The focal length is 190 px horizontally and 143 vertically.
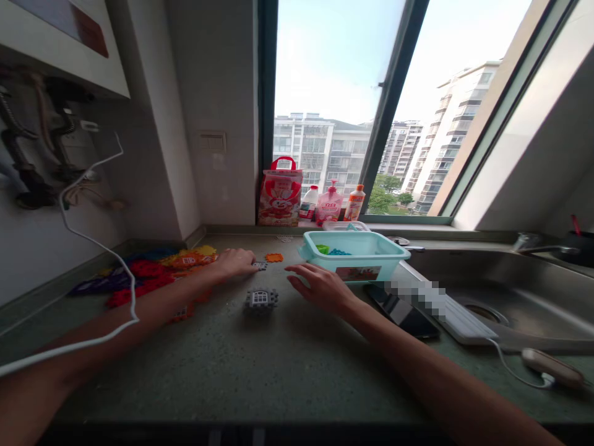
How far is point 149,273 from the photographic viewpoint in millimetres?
460

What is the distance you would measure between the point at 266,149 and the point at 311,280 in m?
0.644

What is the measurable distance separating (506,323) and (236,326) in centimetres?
84.8

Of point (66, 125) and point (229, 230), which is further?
point (229, 230)

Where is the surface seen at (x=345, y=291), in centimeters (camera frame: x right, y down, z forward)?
(9.1, 17.3, 37.9)

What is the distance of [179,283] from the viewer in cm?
32.4

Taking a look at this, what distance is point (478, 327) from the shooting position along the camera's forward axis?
1.279ft

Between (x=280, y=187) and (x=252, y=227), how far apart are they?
252 millimetres

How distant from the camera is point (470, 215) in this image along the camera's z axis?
909 mm

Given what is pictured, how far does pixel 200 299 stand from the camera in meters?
0.410

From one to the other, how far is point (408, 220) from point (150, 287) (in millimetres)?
1063

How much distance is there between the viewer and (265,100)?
2.094 ft

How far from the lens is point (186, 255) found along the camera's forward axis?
556mm

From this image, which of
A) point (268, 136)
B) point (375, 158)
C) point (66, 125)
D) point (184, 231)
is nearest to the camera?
point (66, 125)

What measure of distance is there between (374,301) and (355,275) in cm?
7.9

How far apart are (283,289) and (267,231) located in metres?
0.374

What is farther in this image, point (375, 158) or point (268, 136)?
point (375, 158)

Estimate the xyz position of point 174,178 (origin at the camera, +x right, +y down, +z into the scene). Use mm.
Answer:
(-357, -172, 516)

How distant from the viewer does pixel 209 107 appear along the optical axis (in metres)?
0.746

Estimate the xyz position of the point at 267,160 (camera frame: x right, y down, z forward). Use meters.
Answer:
(-0.123, -0.331, 0.753)

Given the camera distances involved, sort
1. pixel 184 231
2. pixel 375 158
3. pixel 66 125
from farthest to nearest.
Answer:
1. pixel 375 158
2. pixel 184 231
3. pixel 66 125

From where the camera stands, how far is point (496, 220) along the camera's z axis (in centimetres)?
87.4

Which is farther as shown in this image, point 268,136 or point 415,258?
point 415,258
